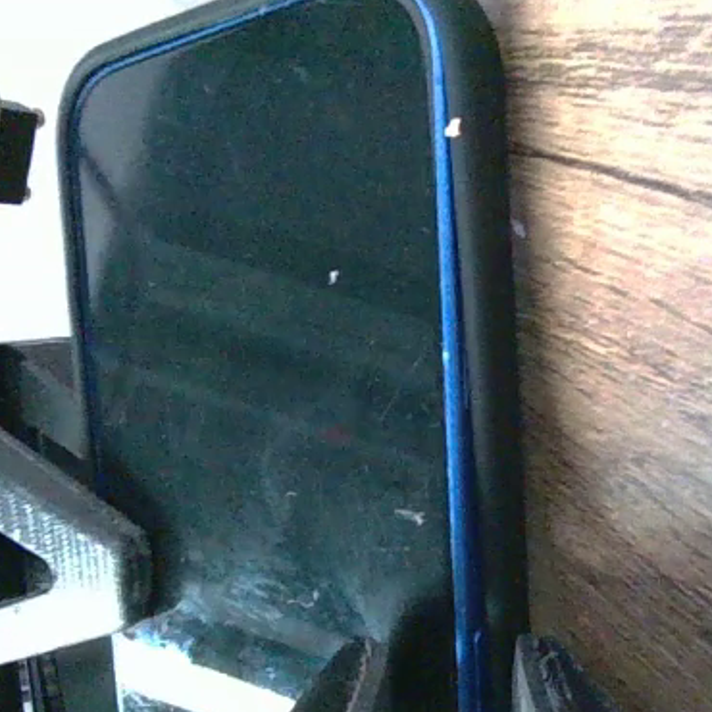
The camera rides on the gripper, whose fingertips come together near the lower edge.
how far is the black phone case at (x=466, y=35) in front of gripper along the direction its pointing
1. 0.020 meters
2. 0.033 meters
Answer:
1.
